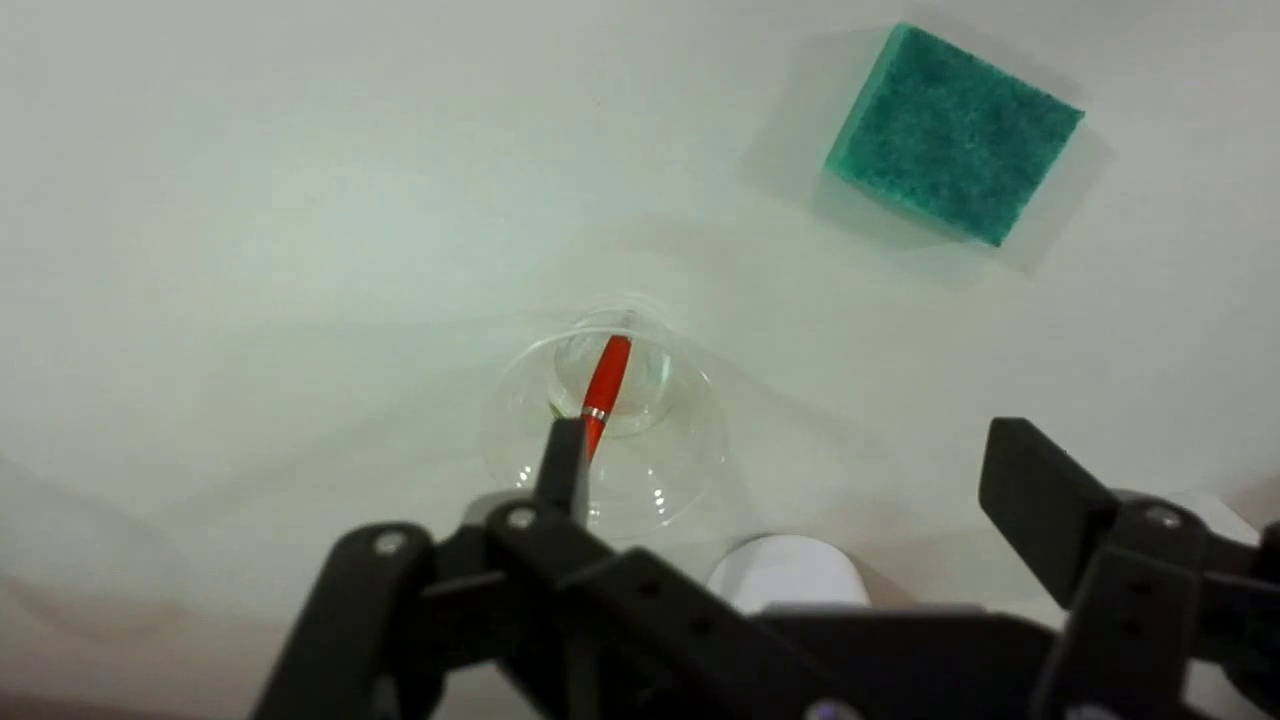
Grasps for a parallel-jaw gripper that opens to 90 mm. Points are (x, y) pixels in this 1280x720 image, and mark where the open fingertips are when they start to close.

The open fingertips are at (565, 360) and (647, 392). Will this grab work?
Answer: Yes

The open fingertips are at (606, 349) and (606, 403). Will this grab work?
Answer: No

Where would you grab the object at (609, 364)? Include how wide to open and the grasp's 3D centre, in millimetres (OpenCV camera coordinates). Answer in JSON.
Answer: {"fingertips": [[570, 364], [642, 386]], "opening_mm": 36, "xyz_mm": [-19, 6, 352]}

